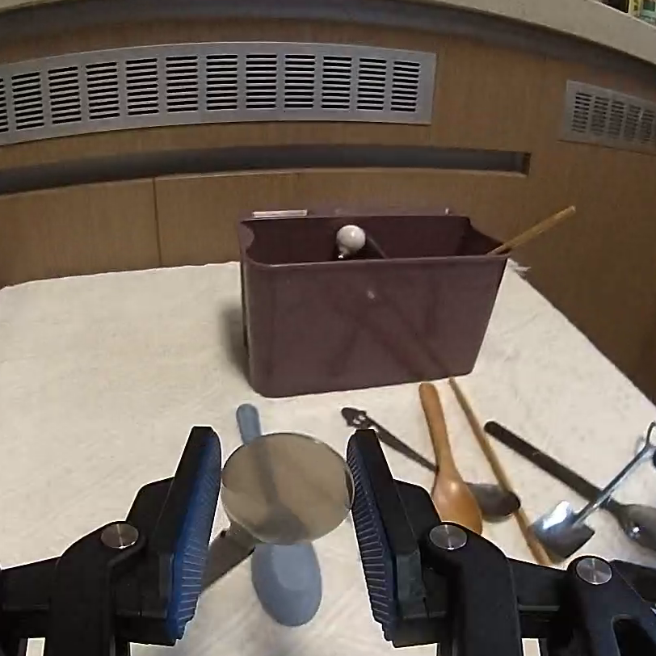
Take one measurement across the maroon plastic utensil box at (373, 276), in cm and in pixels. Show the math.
Actual size ≈ 13.0 cm
Opposite edges: (373, 215), (374, 388)
Size in pixels = sqrt((374 - 373)^2 + (388 - 215)^2) = 173 px
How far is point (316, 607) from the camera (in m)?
0.211
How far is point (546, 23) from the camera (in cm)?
42.5
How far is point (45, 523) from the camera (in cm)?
24.2
